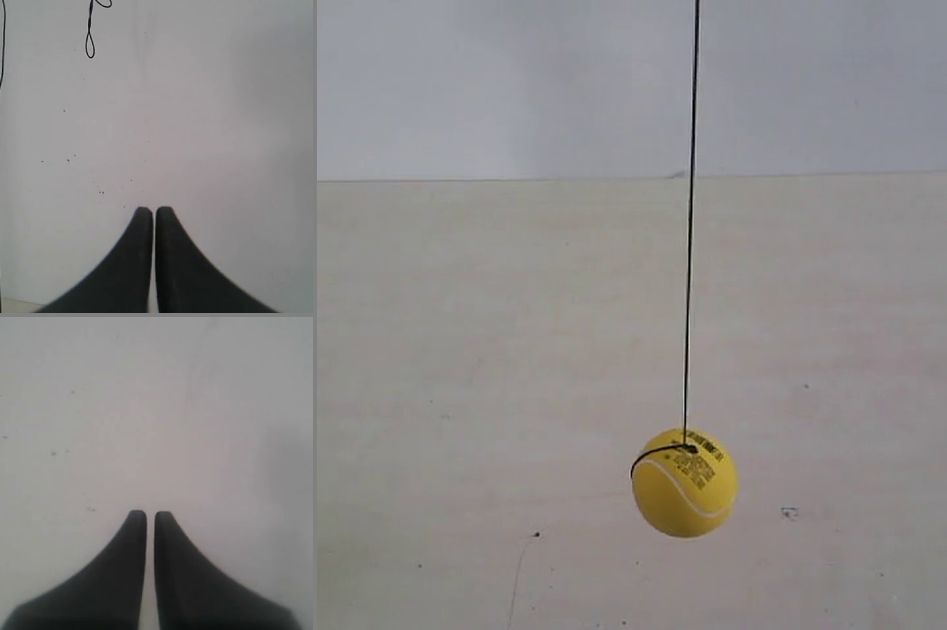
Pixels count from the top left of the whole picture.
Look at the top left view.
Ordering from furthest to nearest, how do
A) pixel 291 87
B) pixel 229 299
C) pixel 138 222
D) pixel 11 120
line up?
1. pixel 11 120
2. pixel 291 87
3. pixel 138 222
4. pixel 229 299

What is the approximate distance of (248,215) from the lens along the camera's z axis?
58.8 centimetres

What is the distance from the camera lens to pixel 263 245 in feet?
1.92

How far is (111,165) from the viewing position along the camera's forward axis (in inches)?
25.99

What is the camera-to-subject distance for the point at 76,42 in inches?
25.71

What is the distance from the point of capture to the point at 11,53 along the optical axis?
70.5 cm

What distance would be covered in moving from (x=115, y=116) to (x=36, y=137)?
0.20 metres

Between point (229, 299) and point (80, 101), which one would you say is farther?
point (80, 101)

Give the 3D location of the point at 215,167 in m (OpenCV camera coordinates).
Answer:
(0.109, 0.020, 0.595)

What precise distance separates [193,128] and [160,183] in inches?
4.98

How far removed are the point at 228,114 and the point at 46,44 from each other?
16.02 inches

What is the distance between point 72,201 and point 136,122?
0.22 meters

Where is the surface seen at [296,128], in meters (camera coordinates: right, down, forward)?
(0.237, -0.048, 0.545)

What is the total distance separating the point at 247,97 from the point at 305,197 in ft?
0.65

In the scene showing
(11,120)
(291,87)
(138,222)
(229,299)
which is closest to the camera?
(229,299)

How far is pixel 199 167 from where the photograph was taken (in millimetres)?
605

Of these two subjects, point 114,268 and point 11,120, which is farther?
point 11,120

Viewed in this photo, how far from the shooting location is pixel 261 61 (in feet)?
1.80

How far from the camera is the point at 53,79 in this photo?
0.68 m

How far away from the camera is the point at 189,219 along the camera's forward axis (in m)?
0.62

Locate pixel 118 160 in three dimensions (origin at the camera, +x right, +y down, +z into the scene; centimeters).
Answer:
(-7.8, 0.9, 65.4)

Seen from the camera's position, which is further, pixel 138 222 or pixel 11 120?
pixel 11 120

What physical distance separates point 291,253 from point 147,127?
34.6 centimetres
